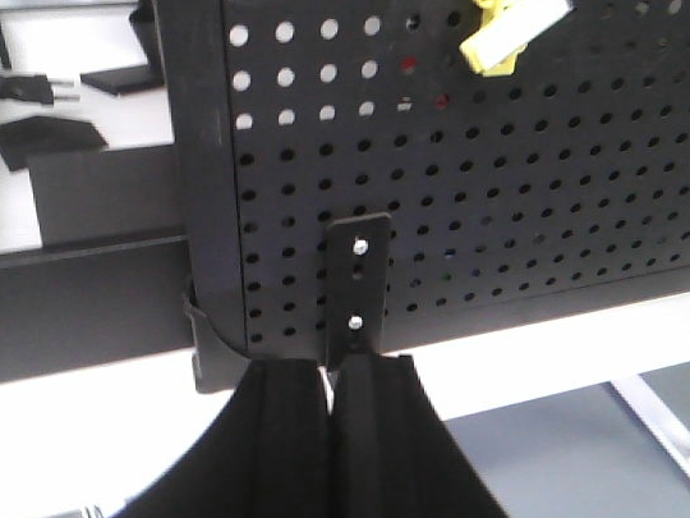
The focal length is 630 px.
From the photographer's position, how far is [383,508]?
0.072 meters

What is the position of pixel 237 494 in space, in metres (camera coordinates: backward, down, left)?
(-0.072, 0.027, 0.012)

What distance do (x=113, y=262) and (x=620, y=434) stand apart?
1.333 meters

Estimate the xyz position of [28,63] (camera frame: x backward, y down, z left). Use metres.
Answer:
(-0.572, -0.180, 0.291)

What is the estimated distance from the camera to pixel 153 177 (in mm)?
290

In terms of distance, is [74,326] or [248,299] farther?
[74,326]

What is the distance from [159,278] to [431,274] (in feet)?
0.427

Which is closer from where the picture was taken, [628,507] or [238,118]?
[238,118]

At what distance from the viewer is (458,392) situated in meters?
0.329

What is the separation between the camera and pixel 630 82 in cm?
27.0

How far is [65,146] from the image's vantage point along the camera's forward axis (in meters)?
0.439

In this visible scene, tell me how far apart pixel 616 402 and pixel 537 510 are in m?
0.361

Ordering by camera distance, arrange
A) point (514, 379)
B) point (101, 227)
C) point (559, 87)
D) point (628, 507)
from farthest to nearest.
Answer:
point (628, 507), point (514, 379), point (101, 227), point (559, 87)

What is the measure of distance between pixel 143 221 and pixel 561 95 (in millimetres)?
192

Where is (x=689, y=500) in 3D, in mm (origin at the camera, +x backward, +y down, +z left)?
(-1246, 464, -661)

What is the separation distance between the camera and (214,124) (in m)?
0.224

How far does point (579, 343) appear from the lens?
0.355 meters

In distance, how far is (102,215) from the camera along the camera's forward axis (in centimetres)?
28.3

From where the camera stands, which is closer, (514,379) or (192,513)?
(192,513)

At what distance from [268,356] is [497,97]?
0.515 feet

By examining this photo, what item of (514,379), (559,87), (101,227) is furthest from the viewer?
(514,379)

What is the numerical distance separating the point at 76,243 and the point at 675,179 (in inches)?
11.31

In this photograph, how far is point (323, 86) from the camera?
22.9 cm
